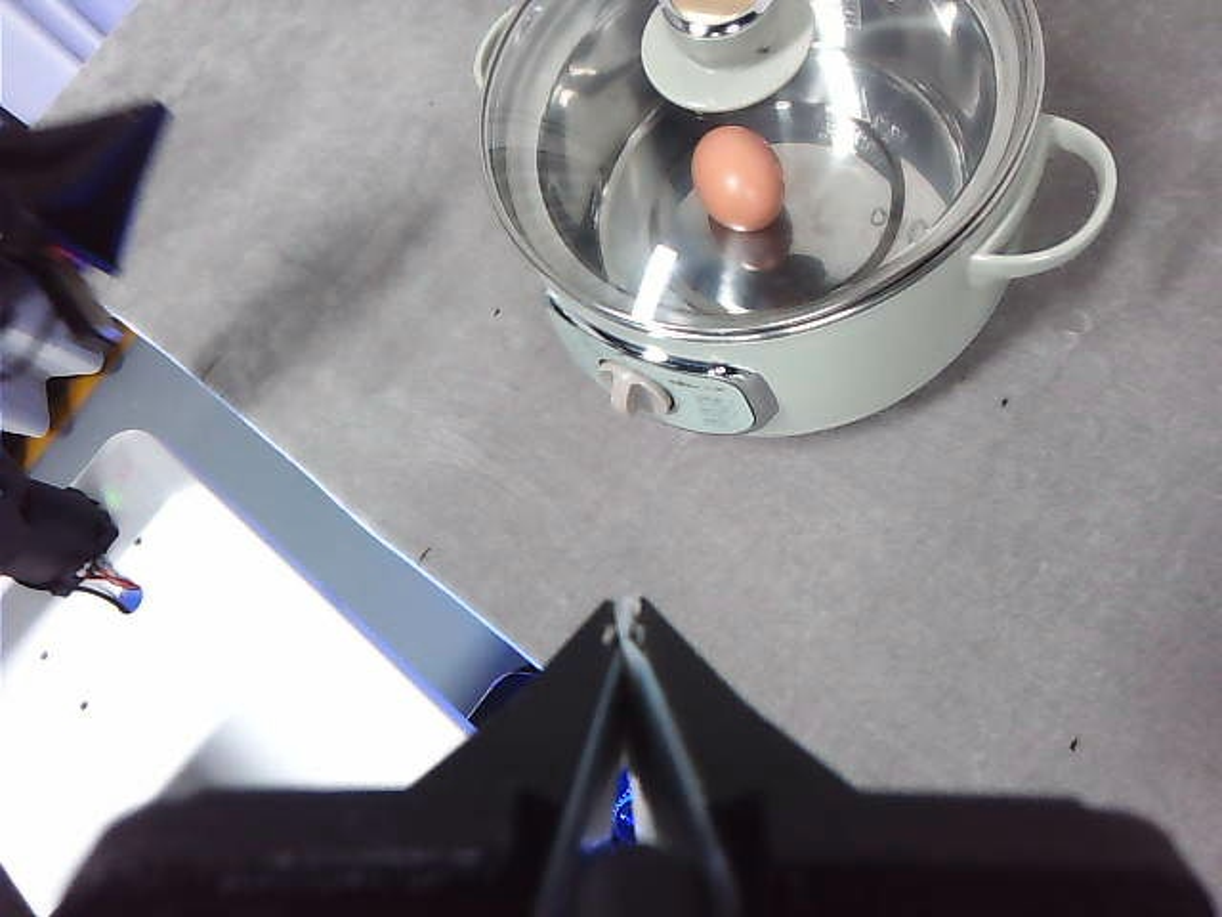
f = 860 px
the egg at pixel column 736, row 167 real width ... 43 mm
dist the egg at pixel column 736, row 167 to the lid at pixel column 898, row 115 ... 99 mm
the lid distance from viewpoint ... 436 mm
